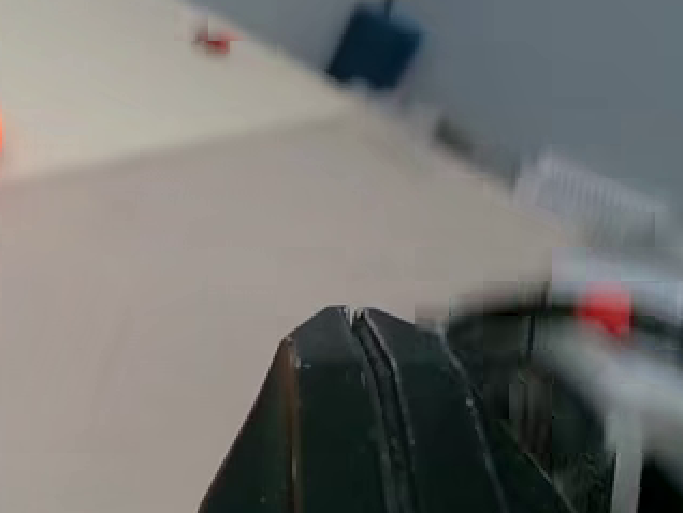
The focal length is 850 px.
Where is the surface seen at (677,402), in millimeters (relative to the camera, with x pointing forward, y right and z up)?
(193, 75, -33)

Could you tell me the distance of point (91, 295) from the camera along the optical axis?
1.029ft

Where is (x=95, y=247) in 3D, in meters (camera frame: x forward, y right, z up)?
(0.346, -0.103, 0.003)

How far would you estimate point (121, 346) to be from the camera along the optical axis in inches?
11.66

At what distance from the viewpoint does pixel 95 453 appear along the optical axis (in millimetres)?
245

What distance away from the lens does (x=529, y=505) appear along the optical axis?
6.4 centimetres

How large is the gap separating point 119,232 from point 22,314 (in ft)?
0.29

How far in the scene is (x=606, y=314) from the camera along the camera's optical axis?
221 mm

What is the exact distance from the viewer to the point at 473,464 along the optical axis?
0.07 m

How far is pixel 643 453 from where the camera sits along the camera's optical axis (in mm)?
194

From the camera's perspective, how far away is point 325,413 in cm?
7.0

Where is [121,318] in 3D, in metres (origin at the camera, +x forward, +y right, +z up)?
(0.311, -0.083, -0.024)

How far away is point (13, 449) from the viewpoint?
0.759ft
